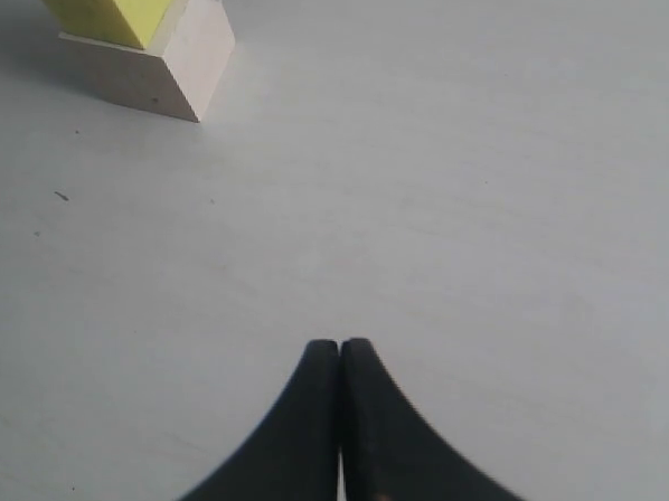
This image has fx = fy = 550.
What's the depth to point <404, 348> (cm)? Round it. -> 36
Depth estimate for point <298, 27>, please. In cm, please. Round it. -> 45
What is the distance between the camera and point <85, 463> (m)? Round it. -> 0.35
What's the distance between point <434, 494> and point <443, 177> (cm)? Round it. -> 34
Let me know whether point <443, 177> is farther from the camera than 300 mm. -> yes
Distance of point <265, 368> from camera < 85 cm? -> yes
